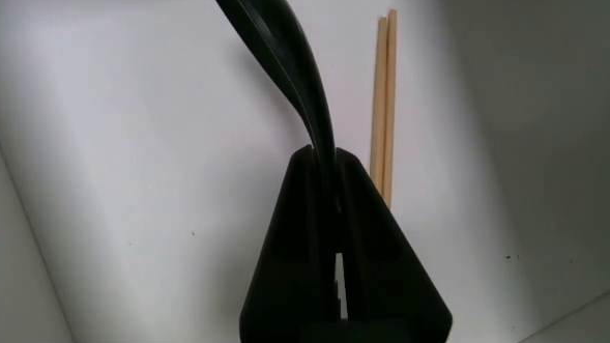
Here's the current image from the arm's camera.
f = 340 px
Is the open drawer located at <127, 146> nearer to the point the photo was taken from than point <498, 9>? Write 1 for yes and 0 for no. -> 1
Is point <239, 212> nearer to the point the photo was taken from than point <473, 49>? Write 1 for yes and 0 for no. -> 1
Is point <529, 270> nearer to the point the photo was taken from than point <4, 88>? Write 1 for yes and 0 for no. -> 0
